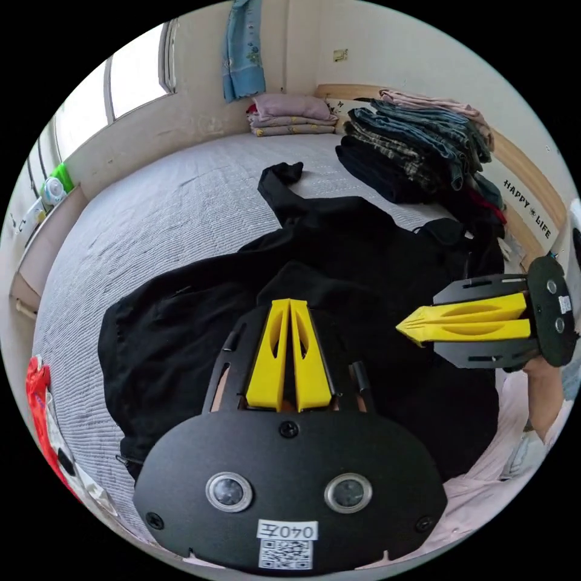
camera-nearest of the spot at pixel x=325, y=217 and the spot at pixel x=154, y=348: spot at pixel x=154, y=348
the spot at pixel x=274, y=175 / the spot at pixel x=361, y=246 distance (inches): 11.6
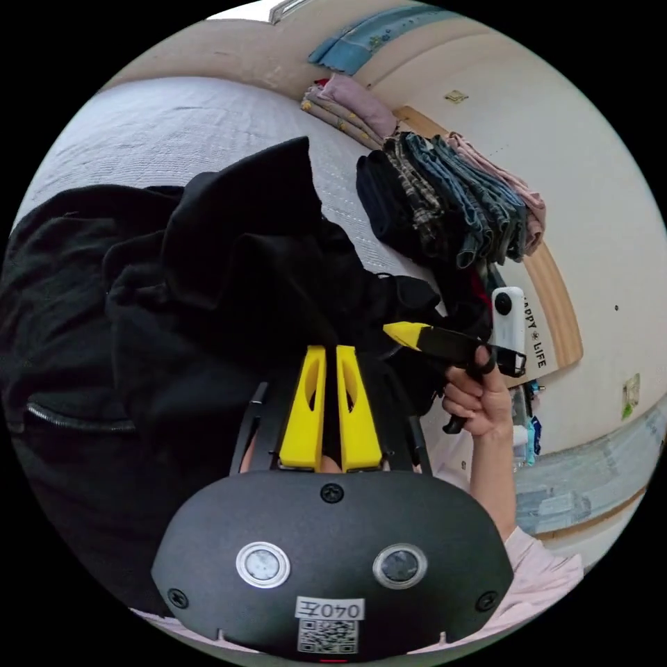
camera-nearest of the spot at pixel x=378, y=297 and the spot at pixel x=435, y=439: spot at pixel x=378, y=297
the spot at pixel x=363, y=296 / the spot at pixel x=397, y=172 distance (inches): 20.9
